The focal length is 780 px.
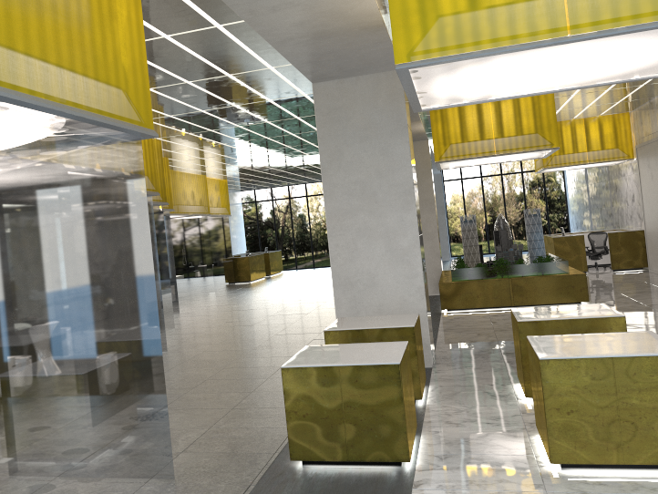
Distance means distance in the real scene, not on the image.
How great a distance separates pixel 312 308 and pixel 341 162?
1270cm

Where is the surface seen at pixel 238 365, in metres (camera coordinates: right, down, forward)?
(-1.89, 2.45, 16.13)

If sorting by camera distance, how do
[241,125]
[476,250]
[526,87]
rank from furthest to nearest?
1. [476,250]
2. [241,125]
3. [526,87]

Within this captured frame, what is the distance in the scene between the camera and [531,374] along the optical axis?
970 cm

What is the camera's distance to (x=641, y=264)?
31.9 metres

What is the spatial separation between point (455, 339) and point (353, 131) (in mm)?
5602

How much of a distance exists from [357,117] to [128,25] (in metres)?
7.01

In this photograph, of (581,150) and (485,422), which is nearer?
(485,422)

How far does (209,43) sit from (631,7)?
7.03 m

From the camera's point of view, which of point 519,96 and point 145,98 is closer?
point 145,98

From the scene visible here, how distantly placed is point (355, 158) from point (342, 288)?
241 cm

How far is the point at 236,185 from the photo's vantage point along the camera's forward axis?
1930 inches

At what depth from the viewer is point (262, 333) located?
832 inches

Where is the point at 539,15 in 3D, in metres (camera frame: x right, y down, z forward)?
(1.88, -2.14, 7.70)

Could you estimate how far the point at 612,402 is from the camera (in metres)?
8.32

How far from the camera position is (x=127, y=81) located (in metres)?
7.96

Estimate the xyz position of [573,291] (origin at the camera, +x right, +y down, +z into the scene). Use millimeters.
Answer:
(6203, 1142, 22231)

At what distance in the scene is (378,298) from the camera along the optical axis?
14712mm

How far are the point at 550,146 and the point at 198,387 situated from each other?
12.3 m

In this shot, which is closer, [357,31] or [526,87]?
[526,87]

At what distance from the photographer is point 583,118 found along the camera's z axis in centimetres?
3218

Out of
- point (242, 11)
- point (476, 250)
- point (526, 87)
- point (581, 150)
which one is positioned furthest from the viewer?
point (581, 150)

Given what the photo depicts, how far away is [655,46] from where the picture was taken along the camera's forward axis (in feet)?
28.4
